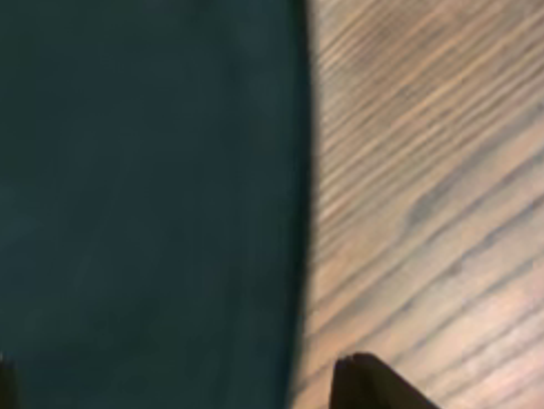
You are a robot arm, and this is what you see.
Prompt: Tell me the distance from the viewpoint to pixel column 480, row 58. Answer in cm. Digits only.
Response: 18.9

Prompt: Give me the depth of pixel column 285, row 383. Answer in cm. Digits only.
Response: 25.0

Prompt: Is pixel column 420, row 190 less than 10 centimeters away from where the picture was taken? Answer yes or no.
Response: No.

